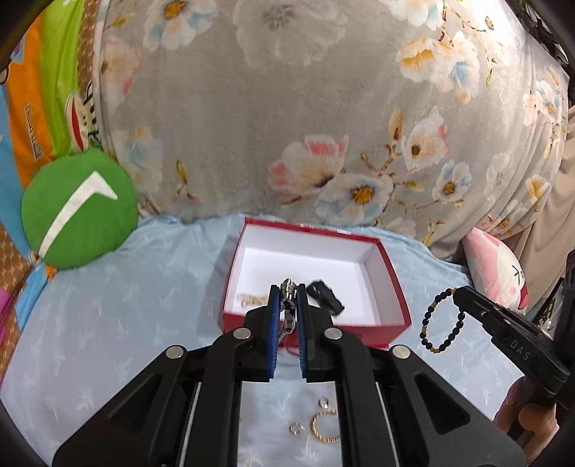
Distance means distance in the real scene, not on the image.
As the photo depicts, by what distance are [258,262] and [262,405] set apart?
1.040 feet

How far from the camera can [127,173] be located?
487 millimetres

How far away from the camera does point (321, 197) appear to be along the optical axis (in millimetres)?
586

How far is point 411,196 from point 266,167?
43.4 cm

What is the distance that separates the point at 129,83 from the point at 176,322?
20.69 inches

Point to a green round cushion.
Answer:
(79, 208)

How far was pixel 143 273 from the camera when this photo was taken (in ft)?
1.353

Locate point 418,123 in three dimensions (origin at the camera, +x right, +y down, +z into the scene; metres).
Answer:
(0.324, -0.272, 0.428)

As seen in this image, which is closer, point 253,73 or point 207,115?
point 253,73

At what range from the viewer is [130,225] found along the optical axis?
50.8 cm

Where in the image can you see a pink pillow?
[495, 272]

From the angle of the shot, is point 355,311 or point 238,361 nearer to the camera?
point 238,361

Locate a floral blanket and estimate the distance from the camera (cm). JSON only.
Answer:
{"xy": [306, 107], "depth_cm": 40.4}

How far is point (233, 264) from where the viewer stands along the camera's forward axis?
0.376m

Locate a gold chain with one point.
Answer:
(251, 298)

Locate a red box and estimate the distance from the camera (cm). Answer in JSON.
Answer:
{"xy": [393, 287], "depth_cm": 41.7}

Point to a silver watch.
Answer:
(288, 305)

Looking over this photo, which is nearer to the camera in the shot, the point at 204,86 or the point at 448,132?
the point at 204,86

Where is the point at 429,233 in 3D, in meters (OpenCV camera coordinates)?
(0.501, 0.001, 0.665)

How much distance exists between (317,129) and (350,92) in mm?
113

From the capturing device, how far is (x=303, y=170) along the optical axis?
1.697ft

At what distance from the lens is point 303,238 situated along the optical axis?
517 mm

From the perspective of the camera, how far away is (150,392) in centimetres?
4.2
